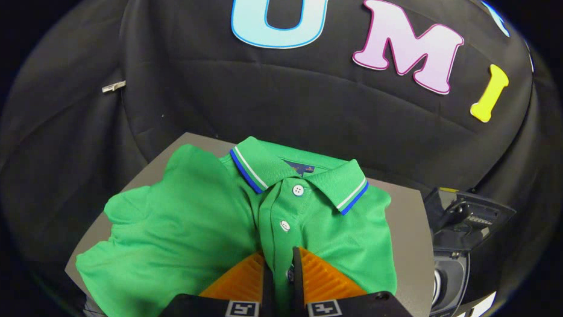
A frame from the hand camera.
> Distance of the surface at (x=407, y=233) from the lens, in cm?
I'd say 19.4 cm.
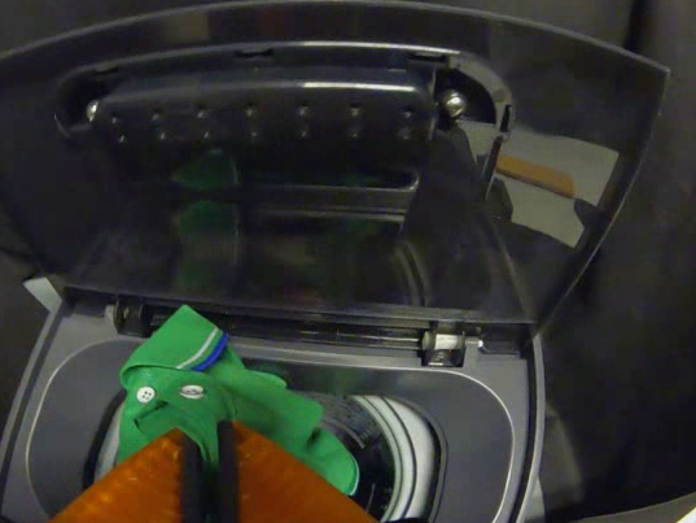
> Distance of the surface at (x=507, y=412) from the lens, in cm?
I'd say 24.8 cm.
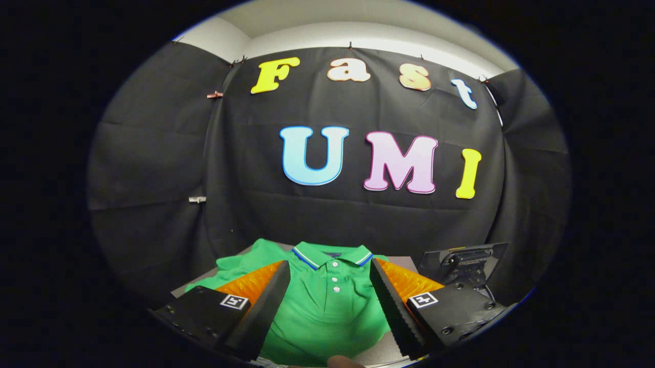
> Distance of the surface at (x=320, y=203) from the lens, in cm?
I'd say 81.6 cm.
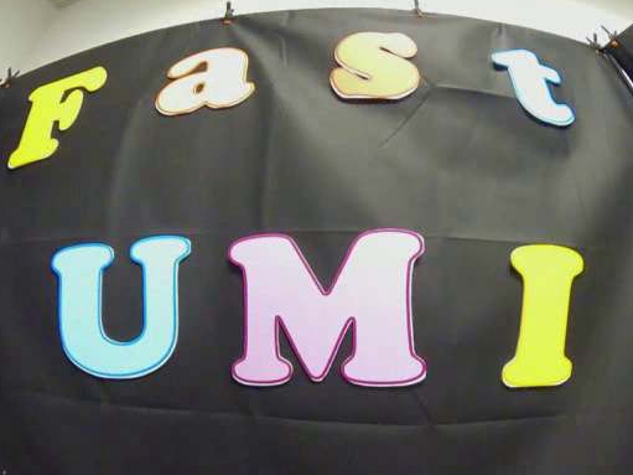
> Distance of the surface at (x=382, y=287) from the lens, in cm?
I'd say 70.2 cm.
